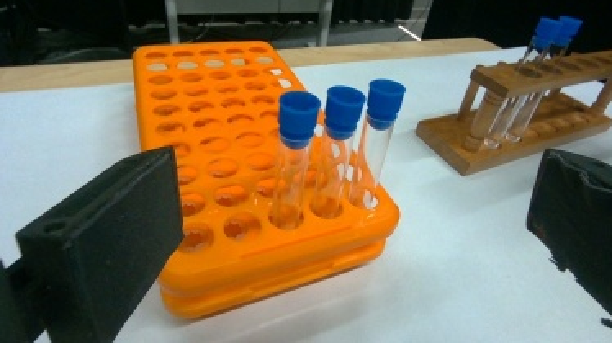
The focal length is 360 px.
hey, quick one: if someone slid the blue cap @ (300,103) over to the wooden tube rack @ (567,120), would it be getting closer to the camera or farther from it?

Farther.

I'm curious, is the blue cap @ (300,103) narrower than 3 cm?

Yep.

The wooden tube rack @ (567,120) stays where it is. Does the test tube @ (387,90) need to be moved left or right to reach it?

Right.

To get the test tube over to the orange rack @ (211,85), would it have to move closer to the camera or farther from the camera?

Farther.

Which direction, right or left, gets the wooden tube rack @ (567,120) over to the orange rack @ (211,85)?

Left.

